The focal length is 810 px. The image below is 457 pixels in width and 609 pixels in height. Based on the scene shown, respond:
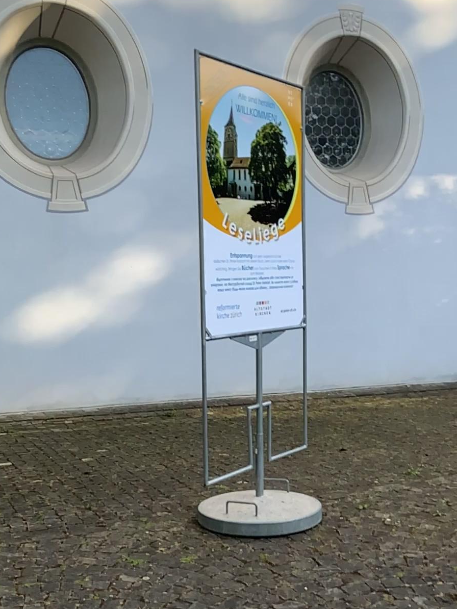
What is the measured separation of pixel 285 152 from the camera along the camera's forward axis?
4406 millimetres

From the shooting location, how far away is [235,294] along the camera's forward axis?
4.02m

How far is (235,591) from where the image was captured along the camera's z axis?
10.3 ft

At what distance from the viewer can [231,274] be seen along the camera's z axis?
3.99 m

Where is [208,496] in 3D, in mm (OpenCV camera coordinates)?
(-105, 1034, 4351)

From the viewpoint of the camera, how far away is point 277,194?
4.35 metres

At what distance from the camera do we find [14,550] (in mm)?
3637

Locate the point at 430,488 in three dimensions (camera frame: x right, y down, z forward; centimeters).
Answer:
(114, 104, 453)

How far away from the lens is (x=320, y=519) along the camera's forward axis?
13.2ft

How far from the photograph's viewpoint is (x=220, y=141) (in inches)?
154

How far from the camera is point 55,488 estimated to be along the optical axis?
15.4 feet
